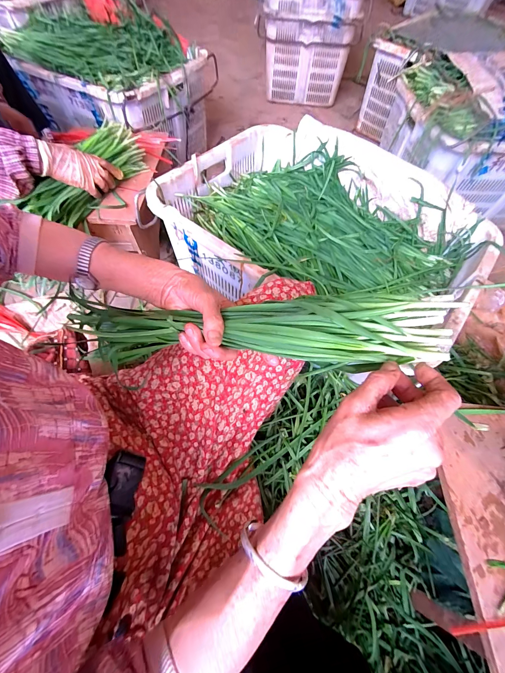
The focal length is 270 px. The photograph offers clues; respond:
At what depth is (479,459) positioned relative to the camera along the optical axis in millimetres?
361

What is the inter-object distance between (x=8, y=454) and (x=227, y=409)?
29.3 cm

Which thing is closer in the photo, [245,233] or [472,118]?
[245,233]

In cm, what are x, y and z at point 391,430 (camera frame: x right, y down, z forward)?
(10.1, 6.8, 19.6)

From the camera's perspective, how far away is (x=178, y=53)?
1.033m

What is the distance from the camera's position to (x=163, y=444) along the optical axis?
0.393 metres

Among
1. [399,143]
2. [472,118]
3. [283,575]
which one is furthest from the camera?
[399,143]

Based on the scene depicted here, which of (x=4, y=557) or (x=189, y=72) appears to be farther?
(x=189, y=72)

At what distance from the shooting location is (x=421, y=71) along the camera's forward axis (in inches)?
35.28

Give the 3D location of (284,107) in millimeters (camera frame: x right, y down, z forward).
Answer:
(201, -1427, 1683)

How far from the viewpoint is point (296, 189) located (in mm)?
757

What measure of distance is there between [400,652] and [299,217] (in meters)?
0.945

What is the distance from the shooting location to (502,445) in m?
0.370

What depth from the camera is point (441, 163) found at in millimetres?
826

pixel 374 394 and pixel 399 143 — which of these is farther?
pixel 399 143

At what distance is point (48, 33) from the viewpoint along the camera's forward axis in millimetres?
1034

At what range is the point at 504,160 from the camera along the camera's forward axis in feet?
2.745

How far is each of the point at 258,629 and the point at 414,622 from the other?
23.42 inches

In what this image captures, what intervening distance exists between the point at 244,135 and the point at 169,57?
700 mm

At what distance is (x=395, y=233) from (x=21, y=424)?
0.835 meters

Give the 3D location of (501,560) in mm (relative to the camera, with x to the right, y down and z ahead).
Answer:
(280, 252, 305)

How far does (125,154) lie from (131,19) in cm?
85.0

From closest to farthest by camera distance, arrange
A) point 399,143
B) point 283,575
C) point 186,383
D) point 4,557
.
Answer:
point 4,557, point 283,575, point 186,383, point 399,143
